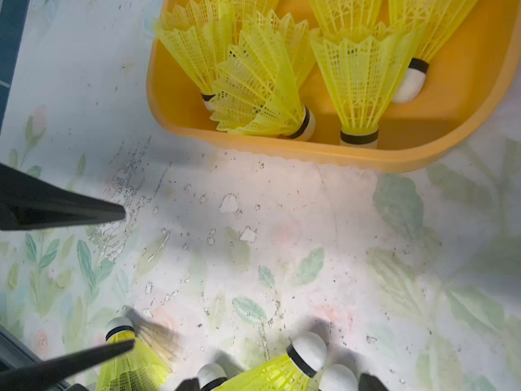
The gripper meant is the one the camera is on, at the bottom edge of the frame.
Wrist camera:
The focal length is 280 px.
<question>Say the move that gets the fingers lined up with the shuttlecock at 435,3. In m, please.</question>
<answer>0.098 m to the right; 0.129 m up</answer>
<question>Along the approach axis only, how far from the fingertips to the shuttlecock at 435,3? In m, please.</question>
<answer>roughly 0.145 m</answer>
